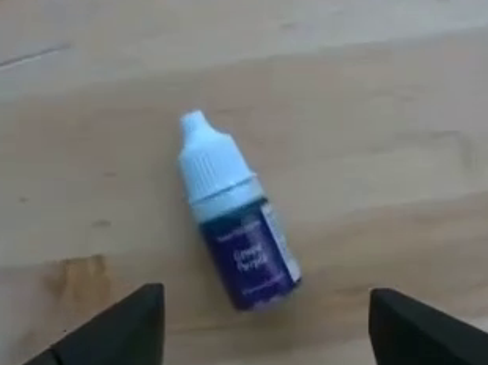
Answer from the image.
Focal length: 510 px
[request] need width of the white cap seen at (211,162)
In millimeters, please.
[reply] 14 mm
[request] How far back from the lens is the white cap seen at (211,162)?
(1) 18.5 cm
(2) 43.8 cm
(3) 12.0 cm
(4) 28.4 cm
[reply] 3
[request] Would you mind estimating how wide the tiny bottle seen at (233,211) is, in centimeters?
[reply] 1.7 cm
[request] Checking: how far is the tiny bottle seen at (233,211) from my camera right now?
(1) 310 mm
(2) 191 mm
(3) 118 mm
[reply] 3
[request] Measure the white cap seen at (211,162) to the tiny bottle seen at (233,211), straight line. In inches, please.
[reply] 0.5 in
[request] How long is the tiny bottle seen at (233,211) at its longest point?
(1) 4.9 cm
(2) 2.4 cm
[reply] 1
